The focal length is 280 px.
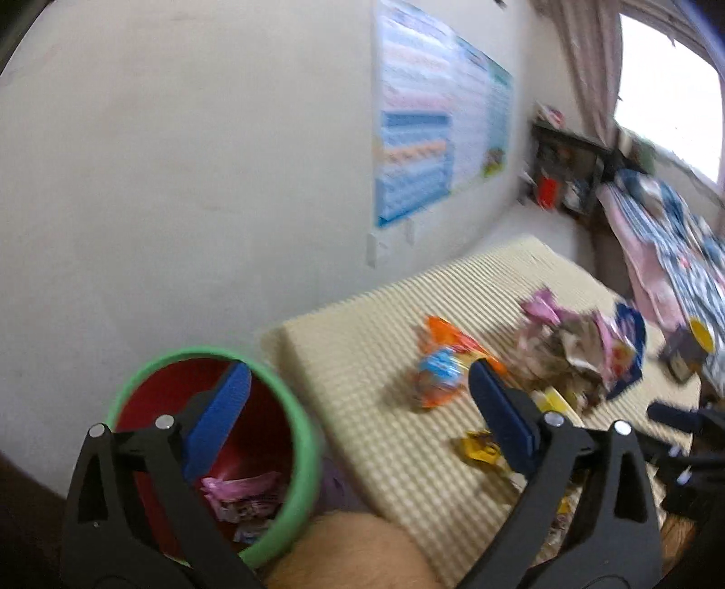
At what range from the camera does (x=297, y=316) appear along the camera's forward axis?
0.579 metres

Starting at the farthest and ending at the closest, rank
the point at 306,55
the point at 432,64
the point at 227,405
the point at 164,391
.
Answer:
the point at 432,64 > the point at 306,55 > the point at 164,391 > the point at 227,405

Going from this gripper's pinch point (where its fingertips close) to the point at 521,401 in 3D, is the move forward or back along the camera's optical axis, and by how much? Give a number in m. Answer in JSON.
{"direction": "back", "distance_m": 0.053}

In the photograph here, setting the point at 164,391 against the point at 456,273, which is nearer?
the point at 164,391

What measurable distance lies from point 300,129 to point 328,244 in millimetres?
242

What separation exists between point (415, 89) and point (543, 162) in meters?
2.075

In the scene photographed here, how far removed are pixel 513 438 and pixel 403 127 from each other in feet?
2.223

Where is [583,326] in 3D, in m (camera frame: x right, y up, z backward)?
(0.217, -0.040, -0.205)

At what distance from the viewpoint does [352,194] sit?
22.16 inches

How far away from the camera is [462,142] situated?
866 mm

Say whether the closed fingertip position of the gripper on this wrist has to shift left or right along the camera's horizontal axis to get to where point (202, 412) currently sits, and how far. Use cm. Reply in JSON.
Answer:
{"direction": "left", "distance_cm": 5.0}

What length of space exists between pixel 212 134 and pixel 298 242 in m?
0.255

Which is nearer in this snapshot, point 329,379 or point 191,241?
point 329,379

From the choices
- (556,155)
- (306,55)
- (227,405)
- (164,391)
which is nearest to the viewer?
(227,405)

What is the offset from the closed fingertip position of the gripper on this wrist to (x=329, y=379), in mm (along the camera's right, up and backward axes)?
(-33, -66, -158)

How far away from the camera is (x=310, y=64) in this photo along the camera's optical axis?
0.347 metres

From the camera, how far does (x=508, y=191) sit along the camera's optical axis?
66.37 inches

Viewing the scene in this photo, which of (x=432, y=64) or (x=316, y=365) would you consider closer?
(x=316, y=365)

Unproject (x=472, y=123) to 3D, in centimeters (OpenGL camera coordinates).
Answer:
(42.5, 61.5, -87.0)

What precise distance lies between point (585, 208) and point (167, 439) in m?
2.675

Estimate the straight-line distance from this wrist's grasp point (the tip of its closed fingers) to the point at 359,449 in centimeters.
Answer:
14.7

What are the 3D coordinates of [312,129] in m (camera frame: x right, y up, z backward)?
(-0.080, 0.266, -0.418)

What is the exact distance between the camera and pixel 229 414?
87 mm

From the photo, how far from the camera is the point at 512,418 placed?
0.239 feet

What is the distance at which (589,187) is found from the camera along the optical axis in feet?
5.401

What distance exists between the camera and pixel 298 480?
17.4cm

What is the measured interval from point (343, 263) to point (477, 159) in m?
0.827
